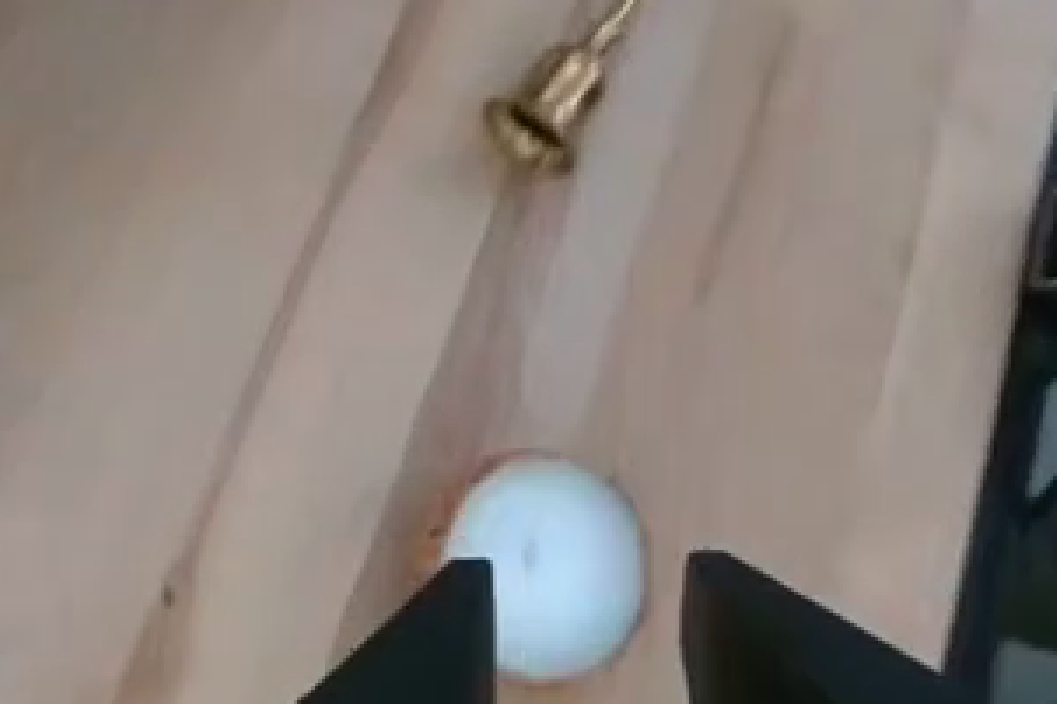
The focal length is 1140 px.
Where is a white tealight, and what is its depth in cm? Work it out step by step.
Pixel: (547, 520)
Edge pixels: (504, 465), (603, 662)
Apparent size = √((603 − 504)² + (662 − 465)²) = 220 px
Actual size ≈ 5.6 cm
Depth = focal length × actual size / apparent size = 1140 × 5.6 / 220 = 29.0 cm
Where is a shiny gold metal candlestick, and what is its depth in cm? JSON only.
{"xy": [540, 120], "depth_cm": 32.9}
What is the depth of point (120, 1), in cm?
31.6
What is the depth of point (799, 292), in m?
0.37
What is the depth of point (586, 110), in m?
0.34
